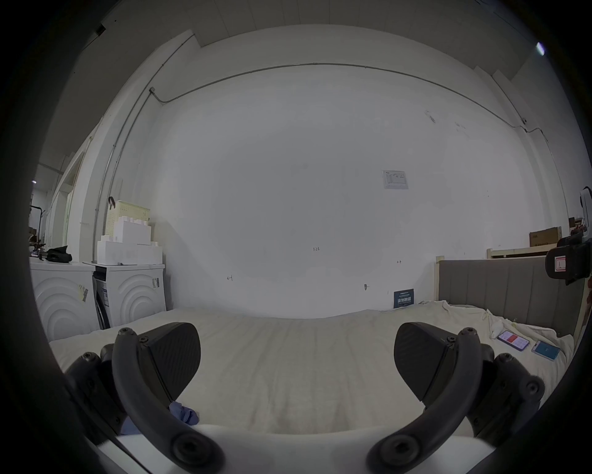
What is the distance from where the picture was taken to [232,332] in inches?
31.47

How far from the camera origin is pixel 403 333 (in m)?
0.077

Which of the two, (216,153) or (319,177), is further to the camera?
(216,153)

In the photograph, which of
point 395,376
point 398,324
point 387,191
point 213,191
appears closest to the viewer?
point 395,376

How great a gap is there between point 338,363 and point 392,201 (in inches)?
45.32

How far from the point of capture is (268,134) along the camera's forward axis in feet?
4.347

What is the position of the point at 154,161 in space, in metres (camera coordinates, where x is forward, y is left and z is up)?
(1.441, 1.621, 0.865)

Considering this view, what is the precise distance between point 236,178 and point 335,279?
3.546ft

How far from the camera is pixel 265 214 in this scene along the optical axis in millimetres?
1251

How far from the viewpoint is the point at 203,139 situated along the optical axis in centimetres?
138.7

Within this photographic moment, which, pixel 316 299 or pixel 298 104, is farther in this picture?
pixel 298 104

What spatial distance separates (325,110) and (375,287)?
1562 millimetres

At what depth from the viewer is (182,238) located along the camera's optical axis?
1.298 metres

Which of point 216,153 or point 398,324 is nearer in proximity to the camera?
point 398,324

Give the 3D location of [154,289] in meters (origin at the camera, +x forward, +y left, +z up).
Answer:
(1.019, 1.100, -0.401)

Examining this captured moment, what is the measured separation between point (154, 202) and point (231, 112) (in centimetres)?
120.0

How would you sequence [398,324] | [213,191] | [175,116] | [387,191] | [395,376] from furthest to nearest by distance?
1. [175,116]
2. [213,191]
3. [387,191]
4. [398,324]
5. [395,376]

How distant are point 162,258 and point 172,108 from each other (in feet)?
6.739

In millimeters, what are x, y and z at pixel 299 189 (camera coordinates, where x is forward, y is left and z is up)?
(1249, -19, 353)

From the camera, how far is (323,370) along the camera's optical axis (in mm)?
481

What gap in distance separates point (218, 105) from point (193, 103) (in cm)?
46.7

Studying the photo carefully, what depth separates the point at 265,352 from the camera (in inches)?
24.24

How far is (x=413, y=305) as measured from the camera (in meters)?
0.995
